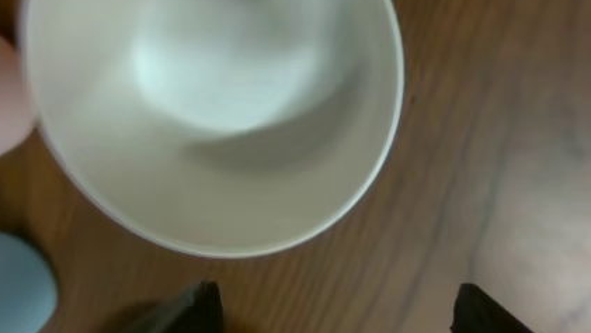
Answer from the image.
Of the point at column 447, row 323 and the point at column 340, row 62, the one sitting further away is the point at column 447, row 323.
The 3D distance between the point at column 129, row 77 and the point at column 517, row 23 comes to 14.6 cm.
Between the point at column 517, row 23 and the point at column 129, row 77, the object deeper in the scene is the point at column 129, row 77.
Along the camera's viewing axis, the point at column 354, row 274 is 19.9 cm out.
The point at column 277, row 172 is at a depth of 19.0 cm.
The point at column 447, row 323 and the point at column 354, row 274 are 4.6 cm apart.
